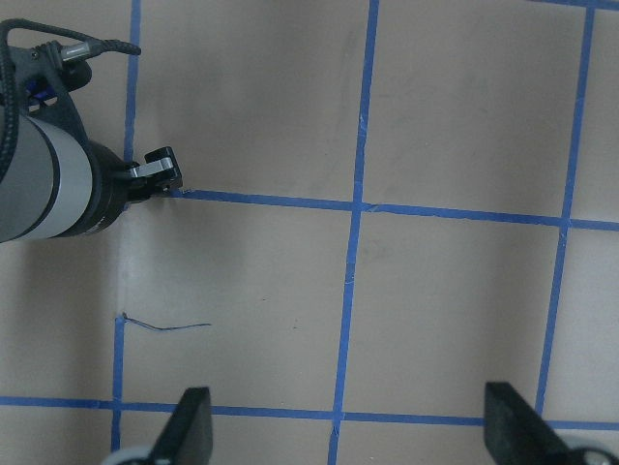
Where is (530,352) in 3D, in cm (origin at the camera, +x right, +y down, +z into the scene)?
(25.4, 13.9, 52.2)

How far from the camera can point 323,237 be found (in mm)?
494

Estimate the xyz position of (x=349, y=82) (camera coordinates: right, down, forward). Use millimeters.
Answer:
(40, -159, 478)

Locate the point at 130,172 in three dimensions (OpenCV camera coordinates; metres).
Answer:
(-0.144, -0.047, 0.357)

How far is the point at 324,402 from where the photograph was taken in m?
0.514

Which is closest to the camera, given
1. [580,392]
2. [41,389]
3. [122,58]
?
[122,58]

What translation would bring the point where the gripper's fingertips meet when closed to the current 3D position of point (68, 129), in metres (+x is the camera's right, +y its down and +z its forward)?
(-0.174, -0.127, 0.140)

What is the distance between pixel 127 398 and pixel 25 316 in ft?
0.462

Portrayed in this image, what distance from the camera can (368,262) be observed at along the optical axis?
499 mm

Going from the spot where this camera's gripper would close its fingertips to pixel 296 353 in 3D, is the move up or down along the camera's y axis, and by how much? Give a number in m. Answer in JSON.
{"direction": "down", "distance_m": 0.078}

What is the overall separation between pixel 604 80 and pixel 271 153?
376mm

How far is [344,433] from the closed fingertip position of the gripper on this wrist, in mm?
400

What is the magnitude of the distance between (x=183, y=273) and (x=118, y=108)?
185mm

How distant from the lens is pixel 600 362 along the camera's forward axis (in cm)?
52.9

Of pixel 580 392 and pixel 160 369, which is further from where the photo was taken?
pixel 580 392

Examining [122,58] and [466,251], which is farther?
[466,251]

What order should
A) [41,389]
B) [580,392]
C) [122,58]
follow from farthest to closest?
1. [580,392]
2. [41,389]
3. [122,58]

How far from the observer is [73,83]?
0.320m

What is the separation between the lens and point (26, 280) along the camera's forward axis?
0.479 metres

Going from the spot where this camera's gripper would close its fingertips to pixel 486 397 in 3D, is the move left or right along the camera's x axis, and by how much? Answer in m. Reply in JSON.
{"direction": "right", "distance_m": 0.044}

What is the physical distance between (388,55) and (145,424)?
484 millimetres

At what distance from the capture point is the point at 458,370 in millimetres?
519

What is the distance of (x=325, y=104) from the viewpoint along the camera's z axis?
18.84 inches

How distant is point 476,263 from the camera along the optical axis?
1.663 ft

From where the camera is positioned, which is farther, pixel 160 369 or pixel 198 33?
pixel 160 369

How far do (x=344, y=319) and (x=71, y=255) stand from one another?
11.96 inches

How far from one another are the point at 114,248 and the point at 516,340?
0.462 meters
